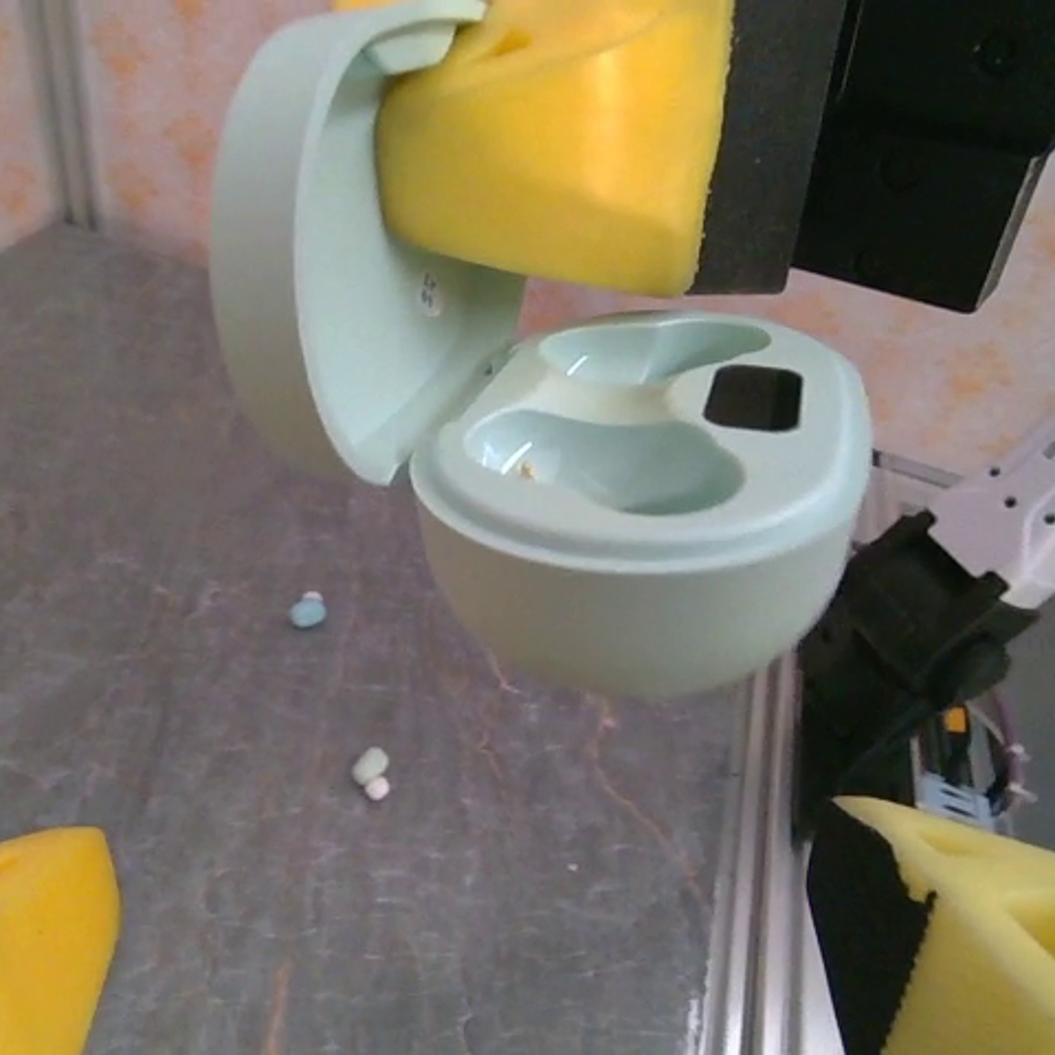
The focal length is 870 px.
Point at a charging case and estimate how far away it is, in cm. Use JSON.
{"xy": [640, 484], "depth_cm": 8.1}
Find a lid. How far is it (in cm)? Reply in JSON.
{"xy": [357, 335], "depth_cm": 8.6}
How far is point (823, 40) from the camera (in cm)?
10.2
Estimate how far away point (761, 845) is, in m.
0.475
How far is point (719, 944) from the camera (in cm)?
43.0
